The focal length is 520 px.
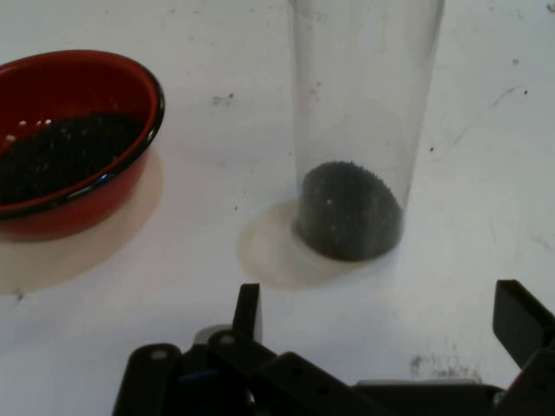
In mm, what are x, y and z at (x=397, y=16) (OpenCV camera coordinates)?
(43, -70, 190)

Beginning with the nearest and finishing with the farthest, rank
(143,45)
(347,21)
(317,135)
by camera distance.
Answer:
(347,21)
(317,135)
(143,45)

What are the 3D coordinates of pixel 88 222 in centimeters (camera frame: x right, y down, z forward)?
(-11.5, 0.8, 32.1)

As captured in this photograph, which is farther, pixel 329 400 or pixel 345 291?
pixel 345 291

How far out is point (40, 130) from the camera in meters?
0.365

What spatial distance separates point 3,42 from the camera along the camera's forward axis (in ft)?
1.711

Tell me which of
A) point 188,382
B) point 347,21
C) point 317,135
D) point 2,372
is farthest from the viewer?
point 2,372

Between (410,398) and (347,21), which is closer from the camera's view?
(410,398)

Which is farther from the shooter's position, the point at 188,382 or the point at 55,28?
the point at 55,28

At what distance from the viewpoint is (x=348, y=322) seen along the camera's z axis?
0.907 feet

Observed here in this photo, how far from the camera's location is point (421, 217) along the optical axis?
322 millimetres

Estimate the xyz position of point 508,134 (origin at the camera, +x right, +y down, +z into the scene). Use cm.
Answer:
(16.1, -5.2, 36.8)

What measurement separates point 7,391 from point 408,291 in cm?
21.3

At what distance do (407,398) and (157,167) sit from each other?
0.984ft

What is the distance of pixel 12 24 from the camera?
54.7cm

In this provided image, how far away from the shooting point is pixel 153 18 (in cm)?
52.9

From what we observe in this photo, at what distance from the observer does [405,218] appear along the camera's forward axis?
0.322 meters

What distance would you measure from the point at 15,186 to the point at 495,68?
36.4 centimetres

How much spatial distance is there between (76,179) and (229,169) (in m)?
0.101

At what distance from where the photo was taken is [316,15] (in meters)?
0.194

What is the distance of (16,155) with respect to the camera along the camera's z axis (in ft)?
1.157

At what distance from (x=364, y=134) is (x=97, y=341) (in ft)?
0.580
